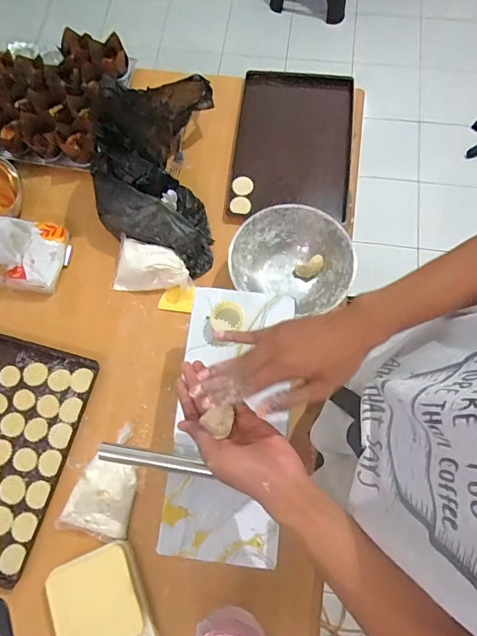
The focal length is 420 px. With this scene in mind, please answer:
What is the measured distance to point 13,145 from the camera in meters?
0.847

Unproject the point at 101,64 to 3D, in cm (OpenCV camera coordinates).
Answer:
(-29.3, -54.3, 90.1)

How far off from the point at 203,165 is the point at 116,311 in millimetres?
359

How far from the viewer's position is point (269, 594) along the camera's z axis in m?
0.682

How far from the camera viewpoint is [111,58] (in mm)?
898

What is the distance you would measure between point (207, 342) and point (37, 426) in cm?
35.9

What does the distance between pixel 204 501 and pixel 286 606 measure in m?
0.269

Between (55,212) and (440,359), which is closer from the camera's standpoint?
(440,359)

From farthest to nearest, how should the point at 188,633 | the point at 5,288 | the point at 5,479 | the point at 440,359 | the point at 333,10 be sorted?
the point at 333,10, the point at 5,288, the point at 5,479, the point at 188,633, the point at 440,359

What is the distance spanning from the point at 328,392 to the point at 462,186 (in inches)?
64.41

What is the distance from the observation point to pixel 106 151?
2.459ft

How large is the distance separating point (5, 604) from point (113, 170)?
0.733 meters

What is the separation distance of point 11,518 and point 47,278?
1.365 feet

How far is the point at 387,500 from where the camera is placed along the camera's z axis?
0.380m

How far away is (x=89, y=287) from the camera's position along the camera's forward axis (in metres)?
0.817

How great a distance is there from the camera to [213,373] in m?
0.436

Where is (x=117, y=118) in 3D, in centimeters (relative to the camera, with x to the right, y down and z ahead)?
(-21.3, -35.2, 74.1)

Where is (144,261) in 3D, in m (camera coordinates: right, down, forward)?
(-0.171, -0.102, 0.762)

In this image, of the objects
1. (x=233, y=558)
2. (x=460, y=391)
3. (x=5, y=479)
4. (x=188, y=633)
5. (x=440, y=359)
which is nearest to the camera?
(x=460, y=391)

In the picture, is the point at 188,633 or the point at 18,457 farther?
the point at 18,457

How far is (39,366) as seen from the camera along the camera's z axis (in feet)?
2.500

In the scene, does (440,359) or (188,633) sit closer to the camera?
(440,359)

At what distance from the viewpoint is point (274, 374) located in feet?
1.309
